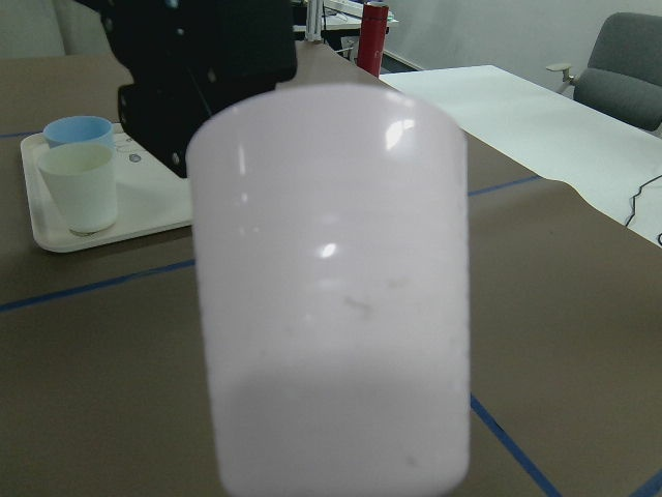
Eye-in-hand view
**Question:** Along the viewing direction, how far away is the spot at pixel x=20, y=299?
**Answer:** 46.5 cm

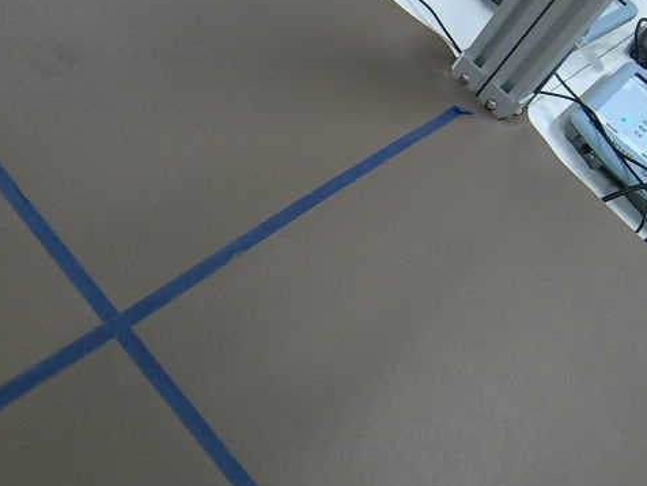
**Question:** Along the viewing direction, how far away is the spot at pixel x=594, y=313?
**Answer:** 47.2 cm

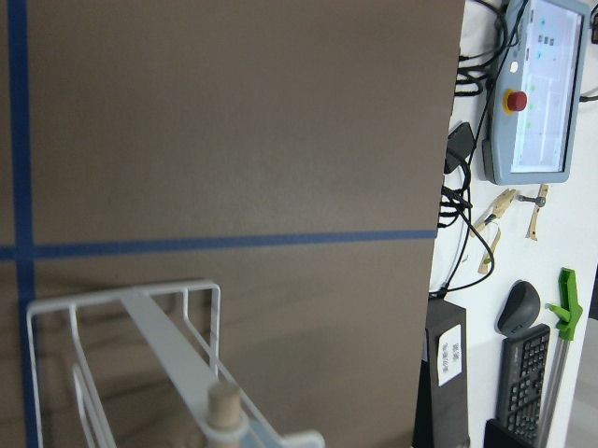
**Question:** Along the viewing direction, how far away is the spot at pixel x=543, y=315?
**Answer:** 87.5 cm

